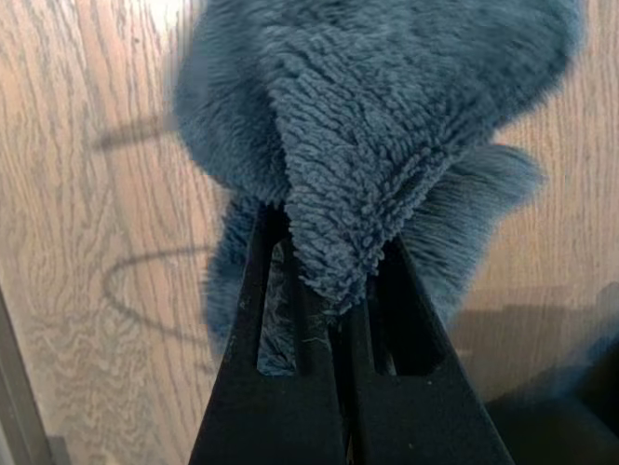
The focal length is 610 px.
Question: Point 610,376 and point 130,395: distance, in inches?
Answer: The distance is about 18.0 inches.

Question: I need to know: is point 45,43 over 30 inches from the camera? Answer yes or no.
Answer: No

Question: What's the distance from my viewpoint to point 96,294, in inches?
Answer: Close to 21.0 inches.

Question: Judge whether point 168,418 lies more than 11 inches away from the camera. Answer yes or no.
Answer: Yes

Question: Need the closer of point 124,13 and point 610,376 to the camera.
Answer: Point 124,13.

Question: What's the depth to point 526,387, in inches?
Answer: Around 23.5 inches.

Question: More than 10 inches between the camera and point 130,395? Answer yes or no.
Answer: Yes

